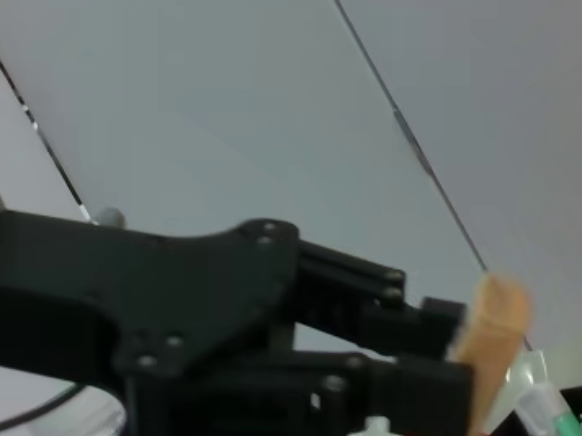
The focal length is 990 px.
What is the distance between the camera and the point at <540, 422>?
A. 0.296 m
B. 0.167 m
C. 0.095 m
A
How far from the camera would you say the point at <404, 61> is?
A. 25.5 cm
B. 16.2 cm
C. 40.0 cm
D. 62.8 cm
D
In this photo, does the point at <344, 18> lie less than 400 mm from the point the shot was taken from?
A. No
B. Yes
A
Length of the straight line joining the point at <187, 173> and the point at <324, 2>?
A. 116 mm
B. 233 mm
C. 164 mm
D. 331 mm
B
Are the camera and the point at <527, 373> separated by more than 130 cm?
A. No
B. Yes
A
